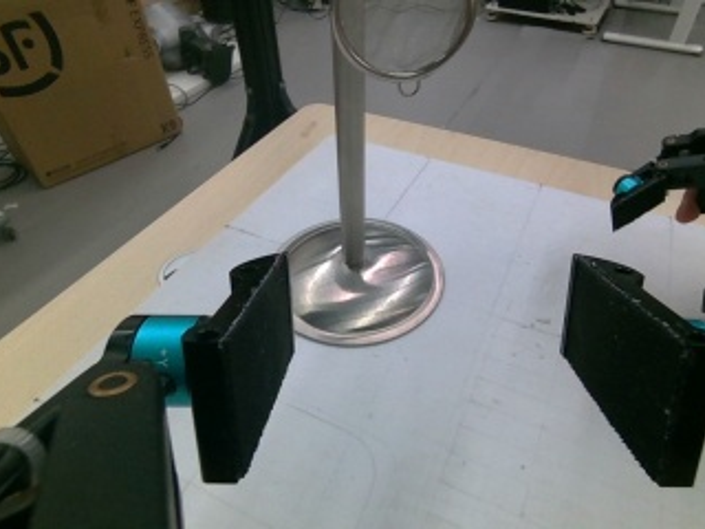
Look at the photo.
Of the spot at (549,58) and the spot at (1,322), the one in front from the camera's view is the spot at (1,322).
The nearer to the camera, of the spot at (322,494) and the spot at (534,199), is the spot at (322,494).
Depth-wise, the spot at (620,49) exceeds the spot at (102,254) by 1.08 m.
